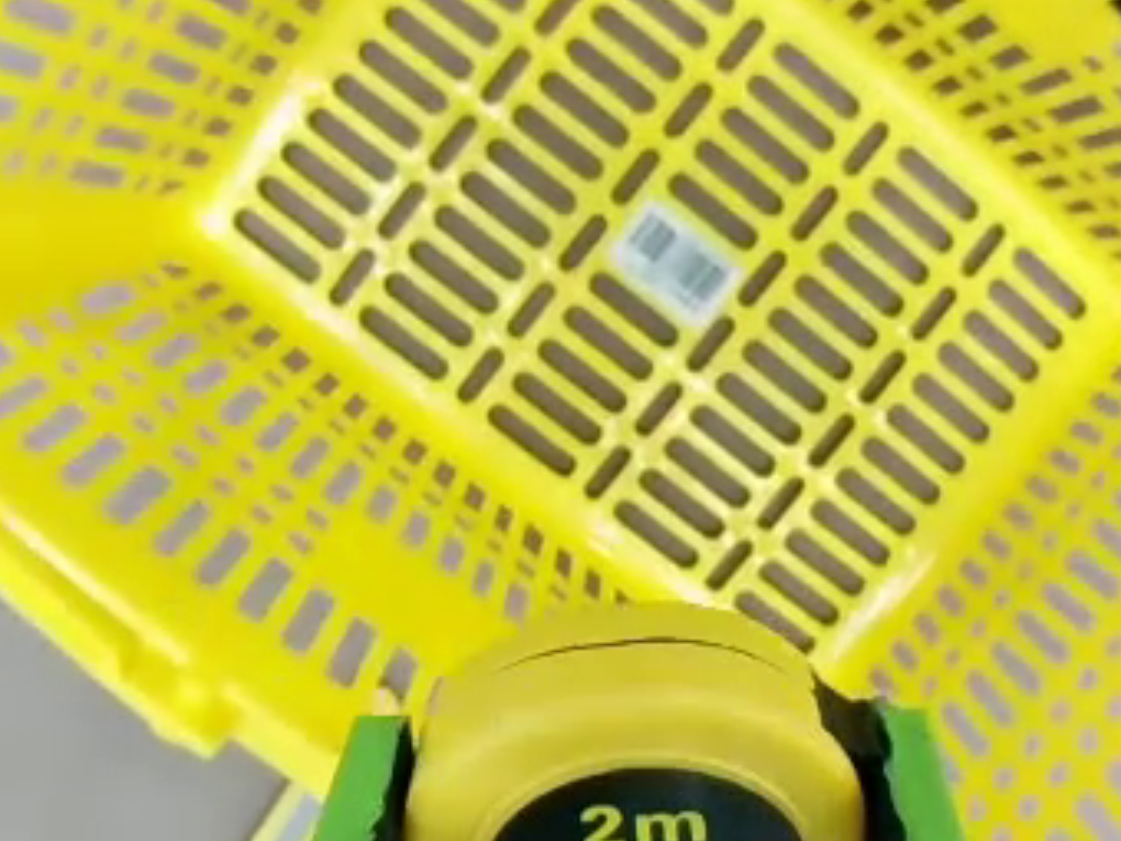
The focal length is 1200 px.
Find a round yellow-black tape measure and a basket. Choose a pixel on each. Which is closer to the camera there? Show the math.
Round yellow-black tape measure: at (634, 826), depth ≈ 12.2 cm
Basket: at (532, 93), depth ≈ 37.7 cm
Comparison: 12.2 < 37.7
Closer to the camera: round yellow-black tape measure
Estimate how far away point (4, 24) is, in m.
0.221
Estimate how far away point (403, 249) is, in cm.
38.4
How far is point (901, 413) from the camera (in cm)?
40.5
